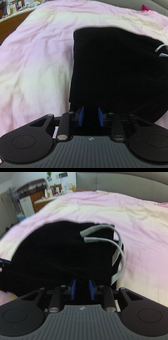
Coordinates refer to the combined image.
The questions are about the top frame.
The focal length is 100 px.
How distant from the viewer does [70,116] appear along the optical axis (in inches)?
3.91

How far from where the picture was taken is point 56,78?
20.4 cm

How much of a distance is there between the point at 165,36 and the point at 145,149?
83.8 centimetres

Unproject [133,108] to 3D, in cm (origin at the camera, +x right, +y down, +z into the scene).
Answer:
(8.6, 4.4, 15.0)

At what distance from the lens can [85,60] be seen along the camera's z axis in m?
0.184

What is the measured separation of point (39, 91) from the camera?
0.181 m

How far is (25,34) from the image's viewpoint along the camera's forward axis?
0.903 feet

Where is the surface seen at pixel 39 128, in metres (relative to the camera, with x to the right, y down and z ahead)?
(-0.036, 0.036, 0.066)

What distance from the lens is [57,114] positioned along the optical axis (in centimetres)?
16.3

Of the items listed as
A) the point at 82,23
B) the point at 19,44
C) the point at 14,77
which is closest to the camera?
the point at 14,77

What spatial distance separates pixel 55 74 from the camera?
0.688ft

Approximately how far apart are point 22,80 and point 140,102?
0.249 m

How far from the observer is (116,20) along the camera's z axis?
449 mm

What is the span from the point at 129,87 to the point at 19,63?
27.0 cm

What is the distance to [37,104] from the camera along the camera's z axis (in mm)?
166

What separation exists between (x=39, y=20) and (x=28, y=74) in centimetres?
32.5

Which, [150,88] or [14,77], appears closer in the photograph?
[150,88]

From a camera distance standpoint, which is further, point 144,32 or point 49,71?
point 144,32

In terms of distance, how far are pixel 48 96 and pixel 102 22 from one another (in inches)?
16.78

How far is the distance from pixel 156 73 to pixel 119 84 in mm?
113

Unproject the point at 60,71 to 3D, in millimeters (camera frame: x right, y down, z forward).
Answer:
(-54, -30, 216)

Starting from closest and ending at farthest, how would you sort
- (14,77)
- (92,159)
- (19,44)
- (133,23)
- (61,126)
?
(92,159) → (61,126) → (14,77) → (19,44) → (133,23)

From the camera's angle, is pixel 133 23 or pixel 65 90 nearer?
pixel 65 90
